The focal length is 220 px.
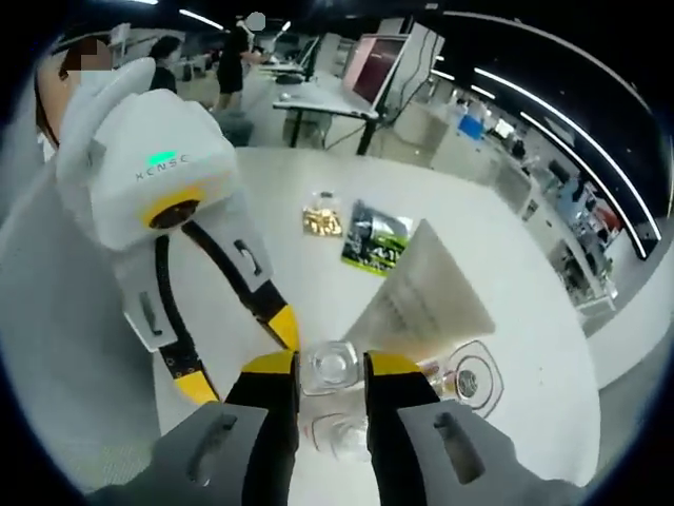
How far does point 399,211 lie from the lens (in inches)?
17.74

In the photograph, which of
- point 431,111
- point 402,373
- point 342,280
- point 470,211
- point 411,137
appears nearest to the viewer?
point 402,373

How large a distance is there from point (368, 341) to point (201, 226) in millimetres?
127

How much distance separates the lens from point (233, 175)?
80 millimetres

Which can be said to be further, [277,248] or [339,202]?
[339,202]

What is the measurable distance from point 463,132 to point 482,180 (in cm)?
83.2

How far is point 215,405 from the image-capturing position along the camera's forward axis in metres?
0.051

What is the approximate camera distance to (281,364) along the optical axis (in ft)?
0.304

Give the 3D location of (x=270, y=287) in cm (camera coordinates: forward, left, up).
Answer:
(14.4, 4.2, -2.2)

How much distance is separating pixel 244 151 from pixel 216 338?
434mm

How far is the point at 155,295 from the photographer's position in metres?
0.094

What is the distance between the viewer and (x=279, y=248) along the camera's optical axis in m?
0.307

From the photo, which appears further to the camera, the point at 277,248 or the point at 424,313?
the point at 277,248

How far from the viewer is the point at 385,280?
0.127 metres

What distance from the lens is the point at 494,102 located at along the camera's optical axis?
2.942 metres

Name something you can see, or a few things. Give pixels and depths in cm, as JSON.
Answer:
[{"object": "cap", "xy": [329, 366], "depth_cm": 11.6}, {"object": "tube", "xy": [467, 382], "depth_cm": 7.6}]

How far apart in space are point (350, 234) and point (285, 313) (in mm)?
228

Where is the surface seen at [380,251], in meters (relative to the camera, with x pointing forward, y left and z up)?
(0.352, -0.075, 0.005)
